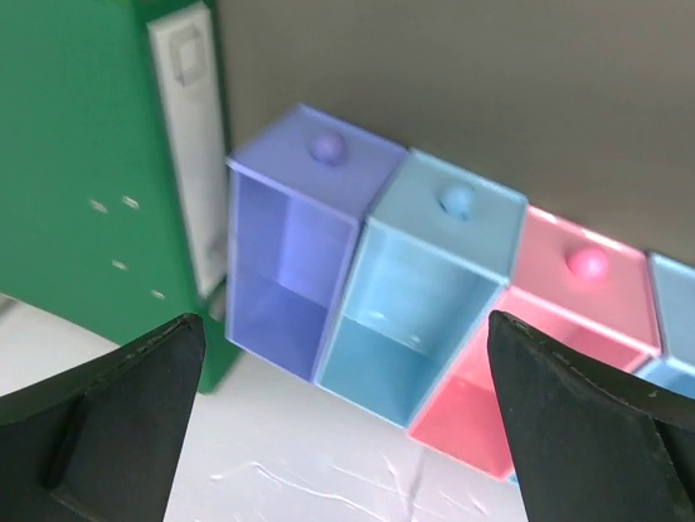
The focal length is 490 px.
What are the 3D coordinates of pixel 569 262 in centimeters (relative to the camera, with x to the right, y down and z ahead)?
(11.5, 0.1, 25.6)

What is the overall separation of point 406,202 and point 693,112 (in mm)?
138

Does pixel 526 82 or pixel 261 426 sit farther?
pixel 261 426

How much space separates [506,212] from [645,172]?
0.230 ft

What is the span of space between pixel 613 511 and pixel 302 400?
1.284ft

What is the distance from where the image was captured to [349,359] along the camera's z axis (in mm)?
376

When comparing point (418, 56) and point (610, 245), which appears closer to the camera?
point (418, 56)

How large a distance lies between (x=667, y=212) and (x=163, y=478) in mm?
268

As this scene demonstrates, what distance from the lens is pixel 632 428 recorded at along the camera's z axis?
7.4cm

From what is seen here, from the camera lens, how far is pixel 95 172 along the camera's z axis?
0.301 m

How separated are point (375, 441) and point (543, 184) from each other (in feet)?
0.859

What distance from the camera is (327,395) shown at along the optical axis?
17.91 inches

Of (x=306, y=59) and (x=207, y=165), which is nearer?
(x=306, y=59)

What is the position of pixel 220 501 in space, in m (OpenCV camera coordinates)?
(-0.100, 0.189, 0.383)

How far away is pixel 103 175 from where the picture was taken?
0.299 m

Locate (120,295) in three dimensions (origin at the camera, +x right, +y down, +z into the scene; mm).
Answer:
(-182, 28, 390)

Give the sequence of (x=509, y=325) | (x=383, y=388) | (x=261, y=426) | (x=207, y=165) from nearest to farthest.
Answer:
(x=509, y=325), (x=207, y=165), (x=383, y=388), (x=261, y=426)

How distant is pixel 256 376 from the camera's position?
46.8 centimetres

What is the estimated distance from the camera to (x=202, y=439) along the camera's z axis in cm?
42.1

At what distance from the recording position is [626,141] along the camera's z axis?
0.246 m

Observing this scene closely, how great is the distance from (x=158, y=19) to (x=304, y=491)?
345 mm

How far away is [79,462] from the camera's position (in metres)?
0.082

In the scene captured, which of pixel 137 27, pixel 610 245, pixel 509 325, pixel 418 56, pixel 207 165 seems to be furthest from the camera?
pixel 207 165
